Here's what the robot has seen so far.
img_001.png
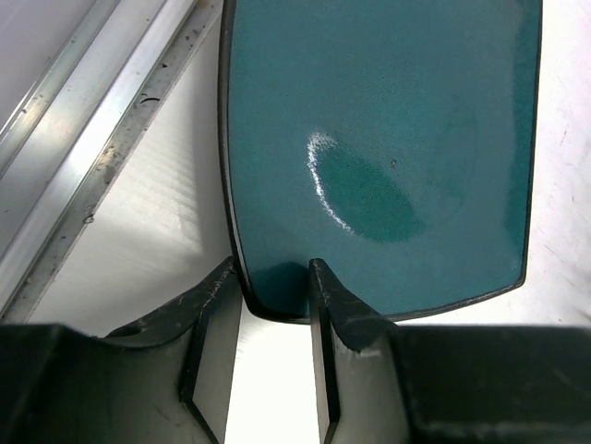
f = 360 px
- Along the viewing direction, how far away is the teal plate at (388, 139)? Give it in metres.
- 0.168 m
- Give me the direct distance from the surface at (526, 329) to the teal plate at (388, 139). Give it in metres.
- 0.145 m
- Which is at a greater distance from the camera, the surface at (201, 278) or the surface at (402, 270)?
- the surface at (402, 270)
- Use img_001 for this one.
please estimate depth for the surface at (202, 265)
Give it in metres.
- 0.149 m
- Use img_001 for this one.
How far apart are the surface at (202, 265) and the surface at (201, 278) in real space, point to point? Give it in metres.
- 0.006 m
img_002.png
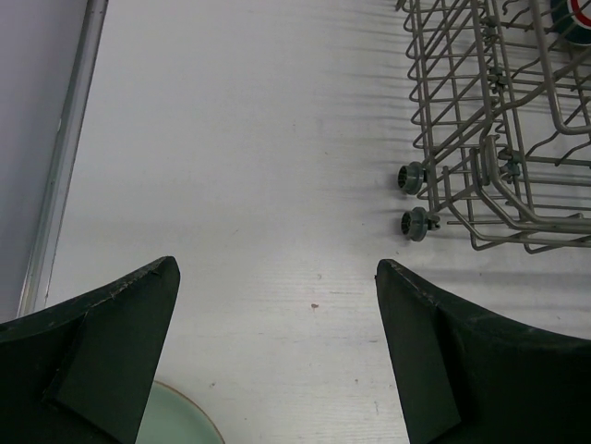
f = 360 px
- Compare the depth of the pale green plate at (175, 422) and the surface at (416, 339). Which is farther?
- the pale green plate at (175, 422)
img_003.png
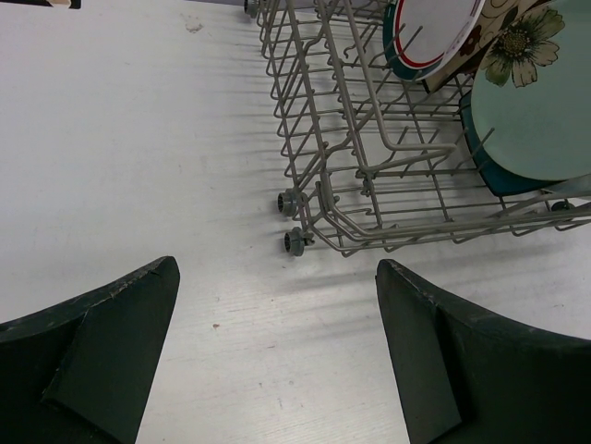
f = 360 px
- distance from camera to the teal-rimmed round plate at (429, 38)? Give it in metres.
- 0.493 m
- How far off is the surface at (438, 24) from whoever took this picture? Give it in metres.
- 0.479 m
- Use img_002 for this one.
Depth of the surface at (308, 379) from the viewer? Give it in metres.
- 0.338 m
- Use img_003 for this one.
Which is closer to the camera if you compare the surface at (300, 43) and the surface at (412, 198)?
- the surface at (300, 43)
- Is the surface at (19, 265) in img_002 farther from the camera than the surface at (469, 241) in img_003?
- nope
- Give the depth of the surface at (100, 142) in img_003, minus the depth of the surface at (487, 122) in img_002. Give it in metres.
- 0.183 m
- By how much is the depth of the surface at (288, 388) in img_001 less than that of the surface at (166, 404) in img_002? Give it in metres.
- 0.144 m
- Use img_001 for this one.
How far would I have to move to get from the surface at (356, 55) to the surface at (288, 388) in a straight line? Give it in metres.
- 0.155 m
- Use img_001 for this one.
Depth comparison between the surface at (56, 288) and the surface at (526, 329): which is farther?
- the surface at (56, 288)
